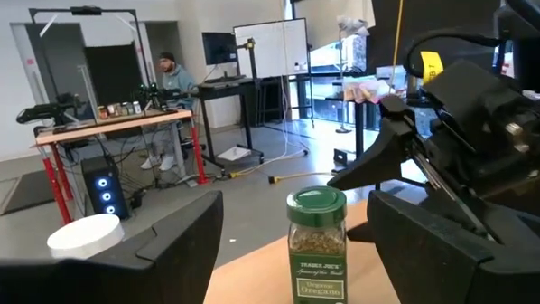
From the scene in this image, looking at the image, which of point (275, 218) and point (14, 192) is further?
point (14, 192)

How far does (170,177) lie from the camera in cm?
319.0

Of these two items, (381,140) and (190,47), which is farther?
(190,47)

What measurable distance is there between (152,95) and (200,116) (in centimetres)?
65.8

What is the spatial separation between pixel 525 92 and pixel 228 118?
4.402 m

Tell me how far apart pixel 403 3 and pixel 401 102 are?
9.807 feet

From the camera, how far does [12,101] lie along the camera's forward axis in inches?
137.63

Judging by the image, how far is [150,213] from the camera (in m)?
2.475

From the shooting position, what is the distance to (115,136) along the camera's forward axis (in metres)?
2.678

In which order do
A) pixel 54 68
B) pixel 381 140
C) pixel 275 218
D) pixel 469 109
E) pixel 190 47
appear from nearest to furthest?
pixel 469 109 → pixel 381 140 → pixel 275 218 → pixel 54 68 → pixel 190 47

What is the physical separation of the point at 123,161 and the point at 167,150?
0.442m

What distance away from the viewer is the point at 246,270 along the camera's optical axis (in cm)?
30.7

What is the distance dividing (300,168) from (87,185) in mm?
1971

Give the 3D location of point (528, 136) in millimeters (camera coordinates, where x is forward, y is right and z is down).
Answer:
(191, 170, -10)

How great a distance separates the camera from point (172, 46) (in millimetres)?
3915

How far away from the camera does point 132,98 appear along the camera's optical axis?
2842mm

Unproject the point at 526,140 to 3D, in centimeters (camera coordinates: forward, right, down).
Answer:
(19.2, 17.0, -0.8)

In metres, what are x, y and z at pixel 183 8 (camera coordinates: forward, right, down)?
(3.838, -1.137, -1.884)

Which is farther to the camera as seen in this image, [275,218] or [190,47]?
[190,47]

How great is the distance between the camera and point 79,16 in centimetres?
285.8

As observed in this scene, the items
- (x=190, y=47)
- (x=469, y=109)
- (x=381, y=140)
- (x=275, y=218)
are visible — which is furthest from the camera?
(x=190, y=47)

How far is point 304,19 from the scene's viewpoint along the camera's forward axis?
3503 mm

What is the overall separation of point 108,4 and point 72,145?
209.3cm
